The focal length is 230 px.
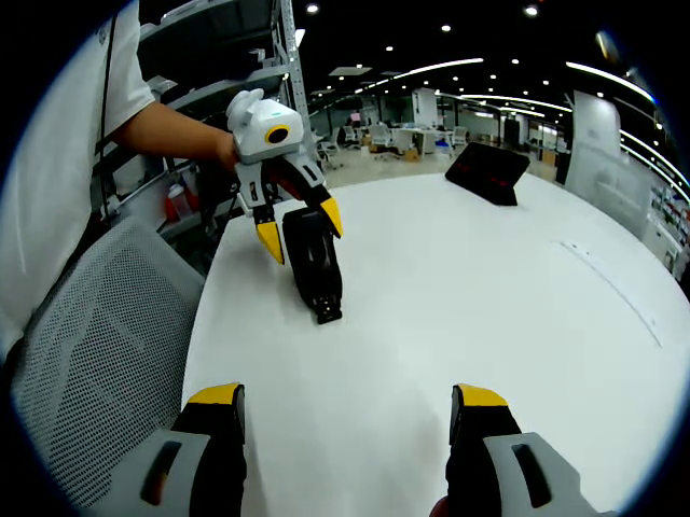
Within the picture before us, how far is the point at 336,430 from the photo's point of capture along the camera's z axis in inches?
5.24

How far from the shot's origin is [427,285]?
237mm

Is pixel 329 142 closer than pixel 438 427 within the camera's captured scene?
No

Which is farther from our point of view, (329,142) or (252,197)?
(329,142)

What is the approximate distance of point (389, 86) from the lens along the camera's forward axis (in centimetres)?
435.8

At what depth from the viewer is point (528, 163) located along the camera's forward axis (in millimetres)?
339

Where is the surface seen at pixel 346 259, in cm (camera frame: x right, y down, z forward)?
(-0.2, -1.9, 30.5)

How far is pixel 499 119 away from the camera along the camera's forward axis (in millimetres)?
3797

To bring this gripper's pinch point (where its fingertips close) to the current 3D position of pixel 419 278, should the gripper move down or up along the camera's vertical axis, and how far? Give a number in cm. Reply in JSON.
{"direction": "up", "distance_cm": 5.6}

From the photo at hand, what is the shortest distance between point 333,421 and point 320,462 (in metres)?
0.034

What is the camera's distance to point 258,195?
0.821 feet

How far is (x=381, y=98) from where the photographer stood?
15.106ft

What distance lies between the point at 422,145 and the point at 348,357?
15.373 ft

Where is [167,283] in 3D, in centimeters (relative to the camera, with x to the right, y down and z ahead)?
(-25.6, 1.5, 24.9)

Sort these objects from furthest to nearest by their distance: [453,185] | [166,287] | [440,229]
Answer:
[453,185] → [440,229] → [166,287]

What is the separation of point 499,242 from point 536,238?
8.9 cm

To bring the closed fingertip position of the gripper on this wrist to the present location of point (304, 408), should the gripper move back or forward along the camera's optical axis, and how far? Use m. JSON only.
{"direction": "forward", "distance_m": 0.023}

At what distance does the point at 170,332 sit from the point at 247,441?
18.5 centimetres

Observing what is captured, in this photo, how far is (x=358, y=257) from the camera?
0.990 feet

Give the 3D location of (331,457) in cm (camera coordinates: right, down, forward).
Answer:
(-1.1, 12.4, 11.7)

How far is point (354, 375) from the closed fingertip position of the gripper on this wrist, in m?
0.047

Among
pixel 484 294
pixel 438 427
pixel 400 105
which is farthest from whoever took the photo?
pixel 400 105

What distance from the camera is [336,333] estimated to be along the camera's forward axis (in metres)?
0.205

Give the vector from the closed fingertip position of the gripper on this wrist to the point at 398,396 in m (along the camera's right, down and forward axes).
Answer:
(0.033, 0.030, 0.023)

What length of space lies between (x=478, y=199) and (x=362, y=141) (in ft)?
17.233

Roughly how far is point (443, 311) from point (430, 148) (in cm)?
477.2

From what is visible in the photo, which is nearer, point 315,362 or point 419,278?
point 315,362
